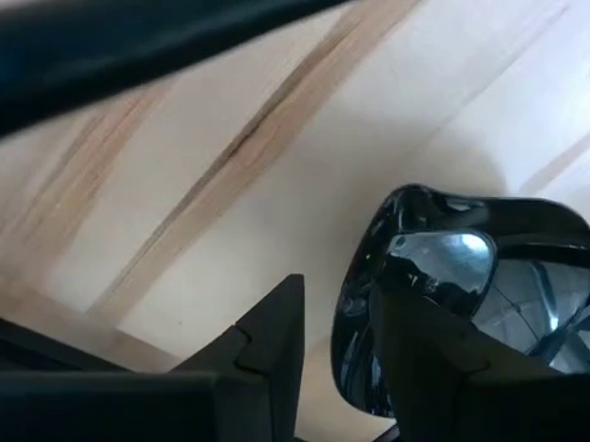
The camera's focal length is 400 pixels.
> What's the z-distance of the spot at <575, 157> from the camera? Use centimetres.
12.6
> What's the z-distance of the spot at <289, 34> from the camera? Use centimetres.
9.5
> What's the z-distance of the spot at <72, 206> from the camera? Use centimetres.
10.9
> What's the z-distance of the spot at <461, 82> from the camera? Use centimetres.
10.8
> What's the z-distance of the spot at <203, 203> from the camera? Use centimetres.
11.5
